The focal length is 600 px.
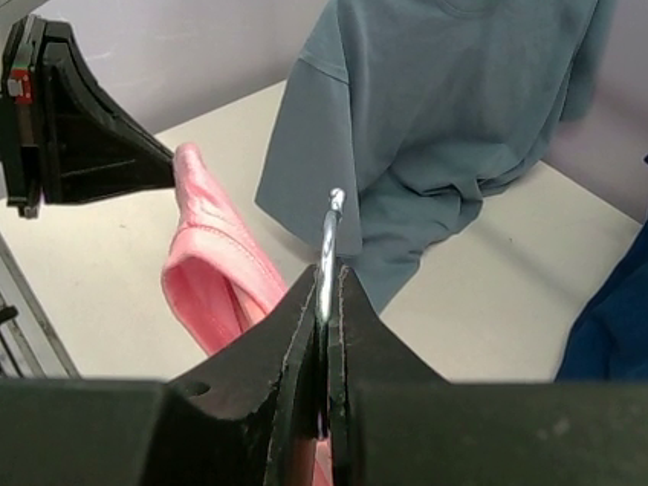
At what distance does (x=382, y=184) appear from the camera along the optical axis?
2.698 feet

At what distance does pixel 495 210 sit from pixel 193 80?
531mm

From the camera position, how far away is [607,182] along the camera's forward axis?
0.85 meters

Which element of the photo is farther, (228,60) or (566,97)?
(228,60)

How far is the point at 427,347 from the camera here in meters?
0.69

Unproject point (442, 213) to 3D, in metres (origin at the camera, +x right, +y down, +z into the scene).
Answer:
(0.161, -0.041, 0.804)

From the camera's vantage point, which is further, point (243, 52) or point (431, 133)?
point (243, 52)

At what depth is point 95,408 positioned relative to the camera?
3.3cm

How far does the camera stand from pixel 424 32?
591 mm

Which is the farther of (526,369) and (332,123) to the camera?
(526,369)

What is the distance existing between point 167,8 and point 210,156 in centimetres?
22.7

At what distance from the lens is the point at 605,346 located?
0.63 meters

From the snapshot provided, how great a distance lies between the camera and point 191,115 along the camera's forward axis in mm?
1029

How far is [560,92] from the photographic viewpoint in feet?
2.54

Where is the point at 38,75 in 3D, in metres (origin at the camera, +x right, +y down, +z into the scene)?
(-0.147, -0.087, 0.311)

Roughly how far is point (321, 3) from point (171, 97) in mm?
319

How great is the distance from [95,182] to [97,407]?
1.227ft

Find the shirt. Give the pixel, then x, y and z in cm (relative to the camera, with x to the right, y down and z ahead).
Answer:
(217,271), at (-3.9, 1.0, 22.3)
